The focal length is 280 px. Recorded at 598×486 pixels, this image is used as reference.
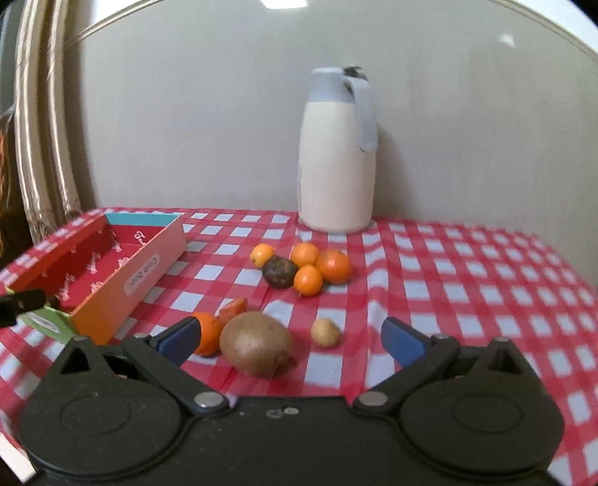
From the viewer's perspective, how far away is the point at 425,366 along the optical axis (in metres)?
0.068

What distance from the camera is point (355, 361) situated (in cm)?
21.7

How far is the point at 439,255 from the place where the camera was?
0.381 m

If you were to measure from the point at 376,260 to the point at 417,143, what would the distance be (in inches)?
11.14

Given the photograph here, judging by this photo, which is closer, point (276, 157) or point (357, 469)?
point (357, 469)

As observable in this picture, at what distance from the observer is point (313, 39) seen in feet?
1.357

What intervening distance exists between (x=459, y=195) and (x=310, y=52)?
412 millimetres

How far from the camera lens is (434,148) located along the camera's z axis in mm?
464

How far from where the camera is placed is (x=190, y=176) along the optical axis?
0.594m

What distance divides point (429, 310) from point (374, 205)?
31.4 cm

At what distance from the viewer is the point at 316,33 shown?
1.332ft

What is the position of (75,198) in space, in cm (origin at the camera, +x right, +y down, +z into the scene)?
(-62.1, -16.2, 61.7)

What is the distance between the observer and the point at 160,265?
33.3cm

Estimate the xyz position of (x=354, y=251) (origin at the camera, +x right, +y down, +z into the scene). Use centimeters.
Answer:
(9.2, -0.4, 39.5)

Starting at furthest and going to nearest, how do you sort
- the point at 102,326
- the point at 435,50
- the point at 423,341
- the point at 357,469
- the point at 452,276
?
the point at 435,50 → the point at 452,276 → the point at 102,326 → the point at 423,341 → the point at 357,469

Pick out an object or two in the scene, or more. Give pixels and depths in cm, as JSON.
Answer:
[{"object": "counter", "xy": [467, 269], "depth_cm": 34.1}]

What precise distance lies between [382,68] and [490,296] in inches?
16.90

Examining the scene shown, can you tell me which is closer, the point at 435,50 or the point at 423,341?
the point at 423,341
